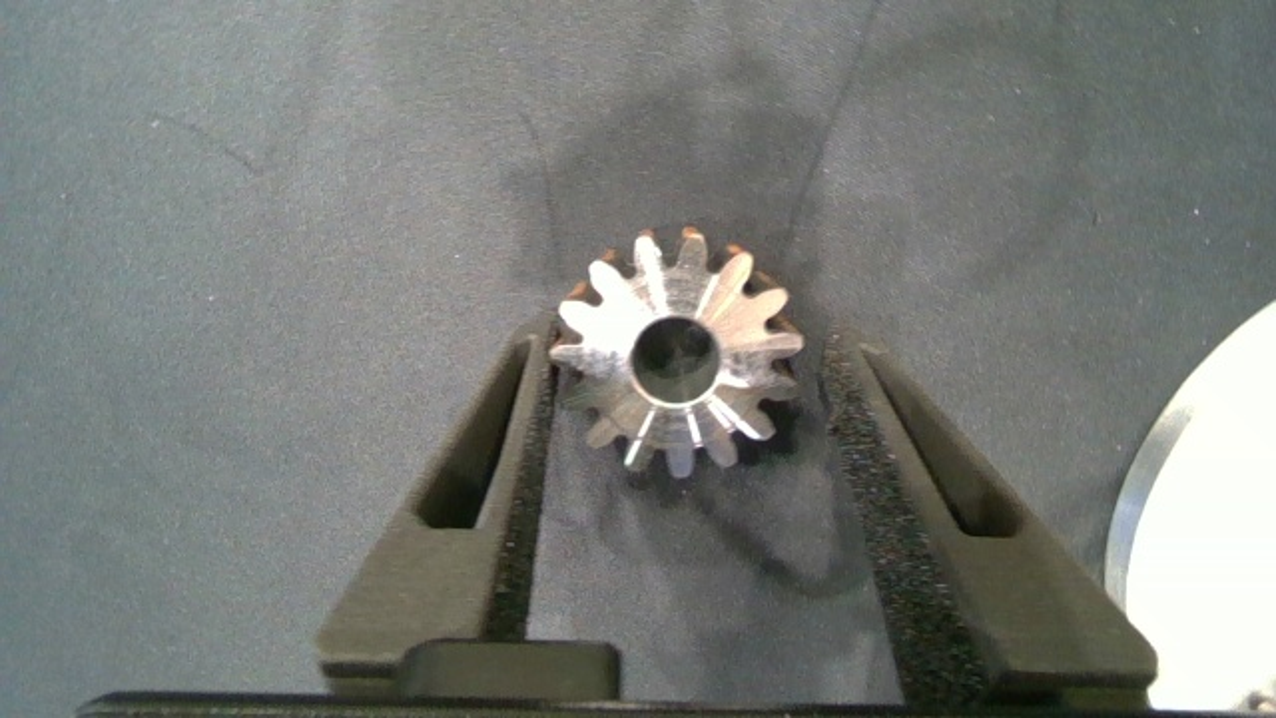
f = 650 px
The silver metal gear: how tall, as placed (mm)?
23

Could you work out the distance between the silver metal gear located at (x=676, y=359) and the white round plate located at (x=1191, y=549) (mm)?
117

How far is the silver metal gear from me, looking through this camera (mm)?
120

